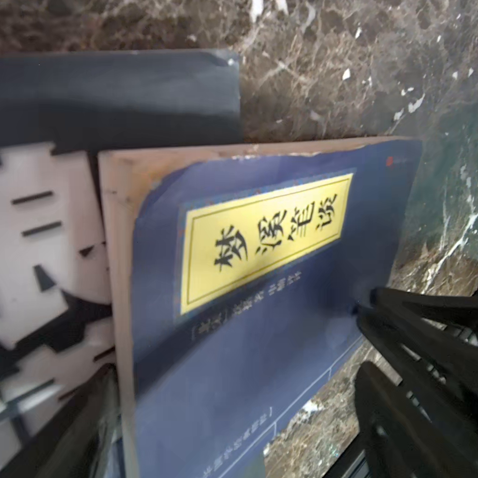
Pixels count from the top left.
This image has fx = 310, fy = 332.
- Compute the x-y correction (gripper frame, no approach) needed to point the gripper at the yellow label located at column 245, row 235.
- Right: 0.2 inches, up: 1.4 inches.
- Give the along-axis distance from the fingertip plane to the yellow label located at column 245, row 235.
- 0.8 inches.
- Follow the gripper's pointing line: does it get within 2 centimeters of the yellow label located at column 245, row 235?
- No.
